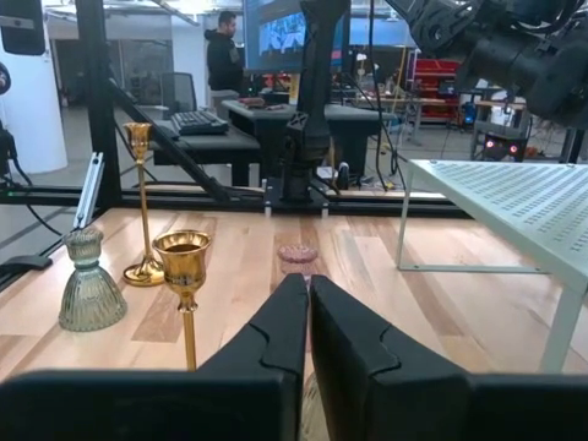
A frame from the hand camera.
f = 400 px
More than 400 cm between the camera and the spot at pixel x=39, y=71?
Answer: No
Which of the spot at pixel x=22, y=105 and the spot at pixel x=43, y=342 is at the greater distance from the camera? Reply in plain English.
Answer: The spot at pixel x=22, y=105 lies farther out.
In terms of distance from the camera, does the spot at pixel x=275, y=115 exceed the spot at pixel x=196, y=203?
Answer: Yes
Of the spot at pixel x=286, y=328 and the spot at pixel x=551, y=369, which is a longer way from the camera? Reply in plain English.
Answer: That would be the spot at pixel x=551, y=369.
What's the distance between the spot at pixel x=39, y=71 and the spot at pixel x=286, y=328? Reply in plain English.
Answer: 385.6 cm or so.
